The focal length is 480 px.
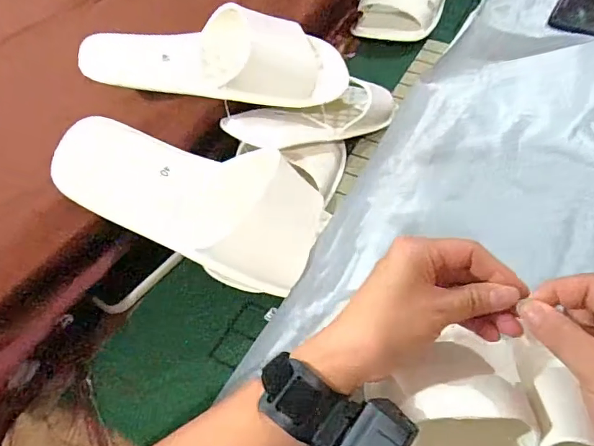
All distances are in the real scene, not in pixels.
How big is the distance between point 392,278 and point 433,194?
0.734 ft

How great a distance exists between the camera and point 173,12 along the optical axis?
1.895 ft

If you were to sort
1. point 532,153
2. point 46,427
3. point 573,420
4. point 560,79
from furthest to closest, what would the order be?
1. point 560,79
2. point 532,153
3. point 46,427
4. point 573,420

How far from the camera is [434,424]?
408 mm

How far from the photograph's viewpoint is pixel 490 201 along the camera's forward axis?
49.9 centimetres

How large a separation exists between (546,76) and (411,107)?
21.3cm

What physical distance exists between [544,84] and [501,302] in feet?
1.43

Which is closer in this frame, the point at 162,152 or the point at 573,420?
the point at 573,420

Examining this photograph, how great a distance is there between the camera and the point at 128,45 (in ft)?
1.45

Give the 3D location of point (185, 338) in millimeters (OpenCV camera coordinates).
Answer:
(-93, 97, 398)

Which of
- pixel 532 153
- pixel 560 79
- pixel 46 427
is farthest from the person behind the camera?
pixel 560 79

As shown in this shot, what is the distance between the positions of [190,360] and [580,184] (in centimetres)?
43.6

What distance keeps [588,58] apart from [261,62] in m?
0.50

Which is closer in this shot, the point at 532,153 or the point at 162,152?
the point at 162,152

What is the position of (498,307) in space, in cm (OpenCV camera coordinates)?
(12.8, 5.4, 30.3)

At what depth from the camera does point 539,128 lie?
0.57m

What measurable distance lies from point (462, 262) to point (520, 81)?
0.42m

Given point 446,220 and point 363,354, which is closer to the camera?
point 363,354

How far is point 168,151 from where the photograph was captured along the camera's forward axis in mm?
391

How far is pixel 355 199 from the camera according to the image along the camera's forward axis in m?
0.47

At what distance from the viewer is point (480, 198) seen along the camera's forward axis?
50.1 centimetres

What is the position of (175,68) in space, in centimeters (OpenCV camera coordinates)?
(-11.3, -14.4, 44.3)

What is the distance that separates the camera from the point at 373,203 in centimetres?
47.3
